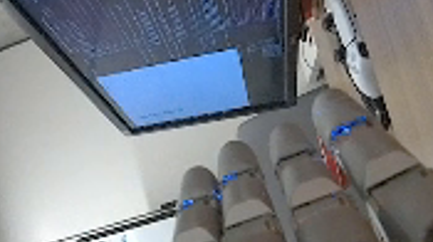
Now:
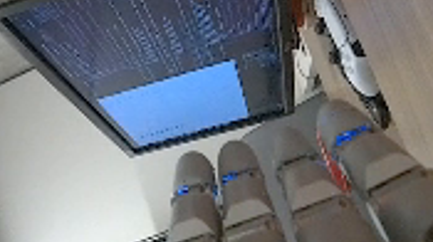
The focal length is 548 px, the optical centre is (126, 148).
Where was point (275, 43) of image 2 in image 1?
[281, 34]
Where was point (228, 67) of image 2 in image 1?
[232, 55]
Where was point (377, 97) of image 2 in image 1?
[378, 99]
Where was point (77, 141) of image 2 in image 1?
[75, 113]
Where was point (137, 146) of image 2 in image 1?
[135, 127]
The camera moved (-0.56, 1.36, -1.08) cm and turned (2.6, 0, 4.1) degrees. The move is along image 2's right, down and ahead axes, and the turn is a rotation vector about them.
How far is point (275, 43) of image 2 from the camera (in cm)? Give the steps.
In image 1: (281, 34)
Lens distortion: small, but non-square pixels can throw off triangulation
Depth by eye ≈ 86.8 cm
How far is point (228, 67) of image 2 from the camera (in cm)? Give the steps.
In image 1: (232, 55)
Lens distortion: small, but non-square pixels can throw off triangulation
Depth by eye ≈ 92.3 cm
